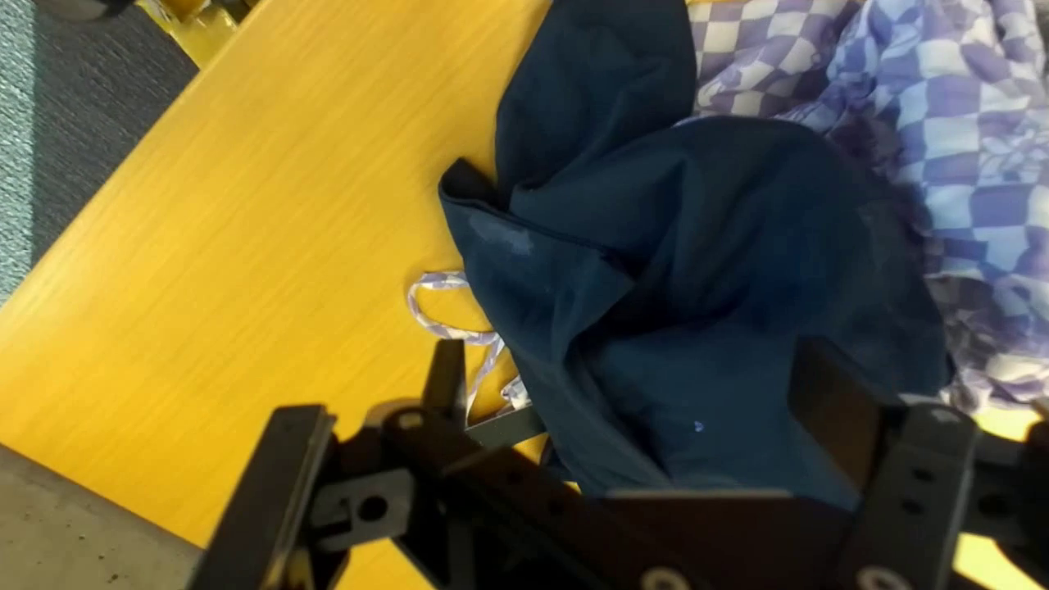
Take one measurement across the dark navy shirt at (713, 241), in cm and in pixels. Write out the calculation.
True size ≈ 19.1 cm
Edge pixels: (547, 427), (813, 131)
Apparent size = √((813 − 547)² + (427 − 131)²) = 398 px
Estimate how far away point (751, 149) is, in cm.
23.3
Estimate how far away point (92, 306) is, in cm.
32.4
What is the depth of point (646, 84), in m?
0.267
